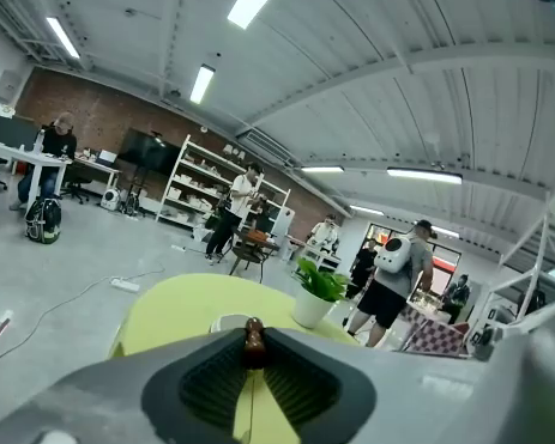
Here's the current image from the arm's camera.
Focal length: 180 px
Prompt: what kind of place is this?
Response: It's an indoor workshop or lab space with desks, shelves and several people.

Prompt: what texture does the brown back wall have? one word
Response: Brick

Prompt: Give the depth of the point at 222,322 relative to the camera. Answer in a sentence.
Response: The distance between the lens and the point at 222,322 is 0.24 m.

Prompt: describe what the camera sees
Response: A gripper points at a yellow-green table with a potted plant on it, while several people stand or work around a large room with white shelving and ceiling lights.

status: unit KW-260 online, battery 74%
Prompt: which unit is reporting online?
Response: The unit reporting online is KW-260.

